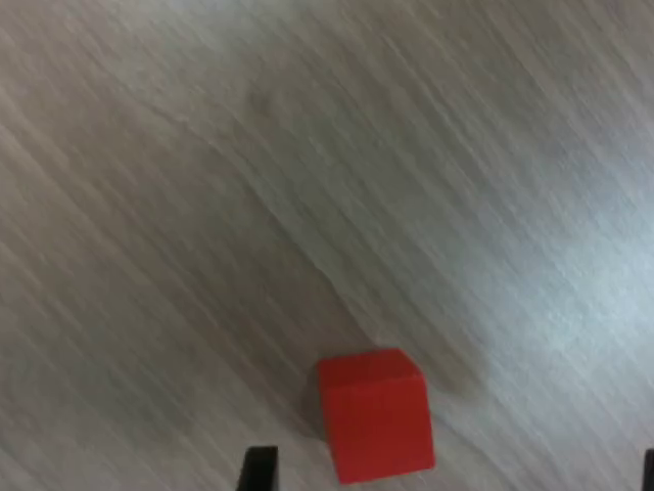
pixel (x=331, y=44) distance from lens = 17.1 cm
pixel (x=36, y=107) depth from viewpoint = 16.3 cm
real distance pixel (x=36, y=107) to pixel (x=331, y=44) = 7.9 cm
